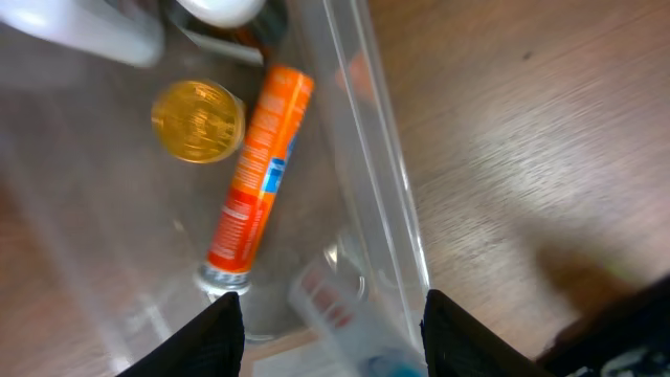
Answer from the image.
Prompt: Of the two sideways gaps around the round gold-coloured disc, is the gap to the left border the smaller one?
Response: Yes.

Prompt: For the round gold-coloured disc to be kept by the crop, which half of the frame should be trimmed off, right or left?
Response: Right.

